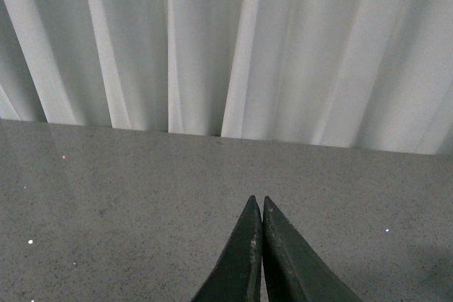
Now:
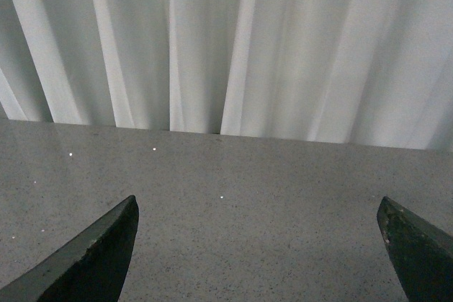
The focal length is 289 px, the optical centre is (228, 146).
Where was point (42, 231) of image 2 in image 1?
[30, 242]
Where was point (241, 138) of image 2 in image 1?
[243, 141]
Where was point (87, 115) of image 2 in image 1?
[82, 115]
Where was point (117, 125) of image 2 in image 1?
[113, 126]
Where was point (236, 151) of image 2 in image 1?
[237, 154]
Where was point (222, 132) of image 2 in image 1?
[223, 135]
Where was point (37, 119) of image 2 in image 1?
[30, 118]
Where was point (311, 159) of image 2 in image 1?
[316, 165]
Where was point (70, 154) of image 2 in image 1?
[64, 157]
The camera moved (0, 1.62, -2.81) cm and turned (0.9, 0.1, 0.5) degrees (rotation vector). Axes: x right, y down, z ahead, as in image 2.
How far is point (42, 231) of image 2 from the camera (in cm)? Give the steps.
Match in image 1: (30, 242)
Lens distortion: small
With the camera's turn undone = (30, 242) rotated by (-0.9, -0.1, -0.5) degrees = (29, 249)
Parallax in y = 249 − 231 = 18 px
Pixels from centre = 249 − 146 = 103 px
Depth = (focal length × move down − pixels from centre × move ahead) ÷ parallax = (289 × 1.62 − 103 × (-2.81)) ÷ 18 = (468.18 − (-289.43)) ÷ 18 = 757.61 ÷ 18 = 42.1 cm
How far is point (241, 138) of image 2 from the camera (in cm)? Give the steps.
Match in image 1: (243, 141)
Lens distortion: small
With the camera's turn undone = (243, 141) rotated by (-0.9, -0.1, -0.5) degrees = (242, 145)
Parallax in y = 145 − 138 = 7 px, too small to triangulate
Estimated depth ≈ 66.1 cm
